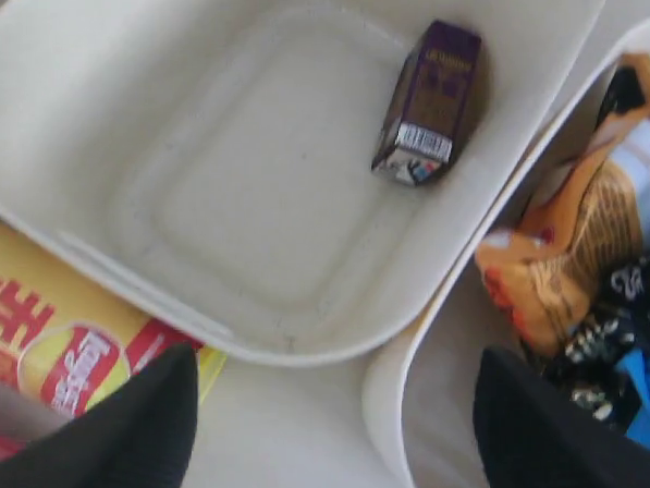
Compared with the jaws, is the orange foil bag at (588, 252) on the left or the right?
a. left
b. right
b. right
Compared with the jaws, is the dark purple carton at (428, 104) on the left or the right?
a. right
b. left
a. right
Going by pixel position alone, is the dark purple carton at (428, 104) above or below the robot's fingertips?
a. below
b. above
b. above
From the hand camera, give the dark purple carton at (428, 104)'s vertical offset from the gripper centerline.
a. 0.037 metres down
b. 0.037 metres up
b. 0.037 metres up
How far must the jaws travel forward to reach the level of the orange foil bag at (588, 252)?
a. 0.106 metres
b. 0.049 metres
a. 0.106 metres
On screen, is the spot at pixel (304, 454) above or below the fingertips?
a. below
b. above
a. below
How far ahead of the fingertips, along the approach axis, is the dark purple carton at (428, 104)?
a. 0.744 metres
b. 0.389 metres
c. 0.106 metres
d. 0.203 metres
d. 0.203 metres
